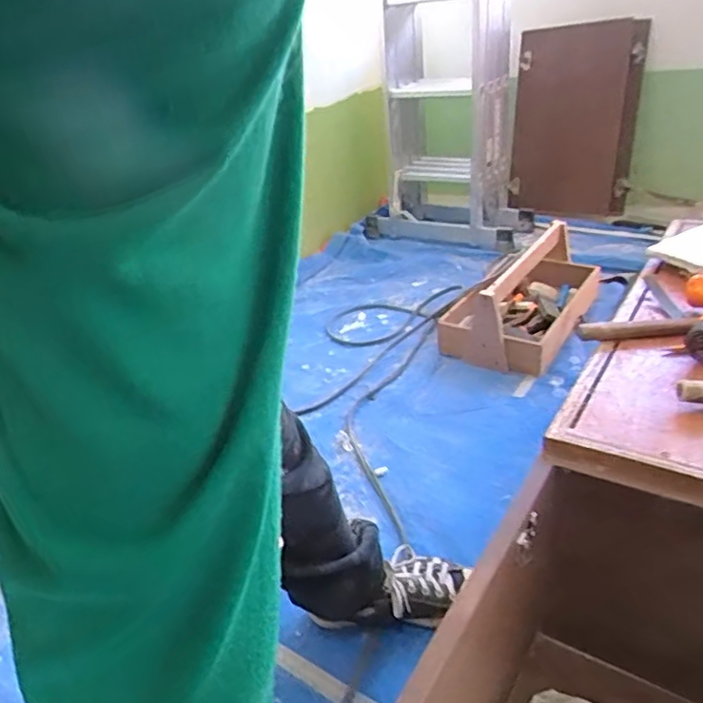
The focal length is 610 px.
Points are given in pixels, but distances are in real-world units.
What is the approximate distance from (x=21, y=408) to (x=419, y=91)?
2302 mm

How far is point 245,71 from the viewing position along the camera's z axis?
0.503 ft

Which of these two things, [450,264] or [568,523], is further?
[450,264]

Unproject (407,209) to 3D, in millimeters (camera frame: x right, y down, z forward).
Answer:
(209, -528, 2280)

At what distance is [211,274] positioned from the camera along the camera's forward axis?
17.4 centimetres

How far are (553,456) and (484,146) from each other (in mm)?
1511

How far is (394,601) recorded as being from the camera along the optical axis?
0.852 m

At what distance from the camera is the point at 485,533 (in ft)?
3.301

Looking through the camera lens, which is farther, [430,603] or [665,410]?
[430,603]

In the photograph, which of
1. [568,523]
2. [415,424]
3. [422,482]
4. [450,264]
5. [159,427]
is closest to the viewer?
[159,427]

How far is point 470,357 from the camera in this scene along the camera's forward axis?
4.756ft

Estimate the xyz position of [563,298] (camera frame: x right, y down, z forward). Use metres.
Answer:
(0.539, -0.135, 1.561)

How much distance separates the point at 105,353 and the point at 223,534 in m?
0.073

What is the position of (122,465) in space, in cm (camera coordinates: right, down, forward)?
(-6.7, 3.3, 17.8)

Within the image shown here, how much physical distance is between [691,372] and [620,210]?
4.688 feet

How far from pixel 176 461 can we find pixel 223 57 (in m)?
0.113

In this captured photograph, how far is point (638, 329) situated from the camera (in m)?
0.895

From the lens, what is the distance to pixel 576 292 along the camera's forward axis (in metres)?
1.580

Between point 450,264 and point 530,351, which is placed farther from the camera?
point 450,264

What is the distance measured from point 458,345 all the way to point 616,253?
1.966 ft

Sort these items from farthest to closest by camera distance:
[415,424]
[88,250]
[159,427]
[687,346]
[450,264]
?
[450,264], [415,424], [687,346], [159,427], [88,250]

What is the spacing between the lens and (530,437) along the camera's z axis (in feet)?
3.867

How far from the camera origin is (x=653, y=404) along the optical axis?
734 mm
